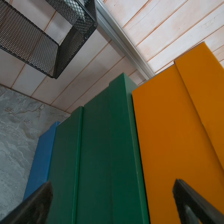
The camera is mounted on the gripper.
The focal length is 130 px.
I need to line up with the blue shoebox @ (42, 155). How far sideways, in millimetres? 201 to the left
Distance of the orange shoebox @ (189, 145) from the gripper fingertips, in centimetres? 8.8
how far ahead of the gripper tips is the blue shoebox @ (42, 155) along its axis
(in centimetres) 20.6
